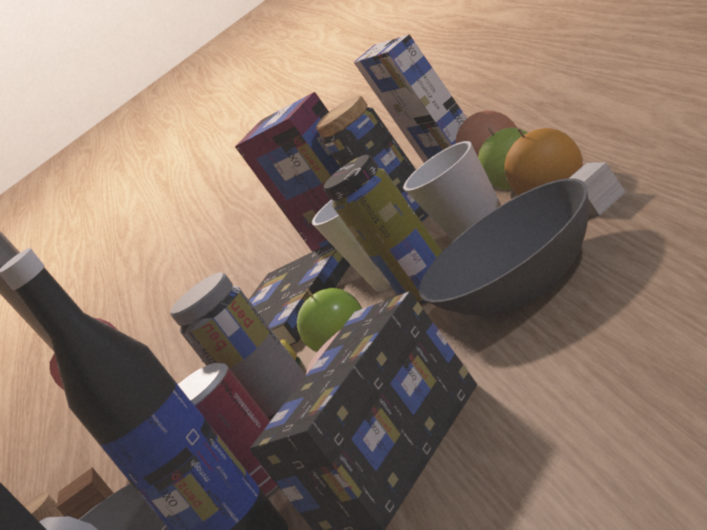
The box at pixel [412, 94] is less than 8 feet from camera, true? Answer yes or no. Yes
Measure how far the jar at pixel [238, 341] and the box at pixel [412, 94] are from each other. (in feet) 1.5 feet
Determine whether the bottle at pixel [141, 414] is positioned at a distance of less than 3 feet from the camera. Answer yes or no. No
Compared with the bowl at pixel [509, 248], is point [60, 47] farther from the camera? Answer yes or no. Yes
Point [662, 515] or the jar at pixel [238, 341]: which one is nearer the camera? Point [662, 515]
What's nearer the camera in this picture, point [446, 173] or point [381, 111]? Point [446, 173]
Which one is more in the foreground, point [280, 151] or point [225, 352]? Point [225, 352]
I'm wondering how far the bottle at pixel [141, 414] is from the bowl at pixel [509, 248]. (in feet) 1.4 feet
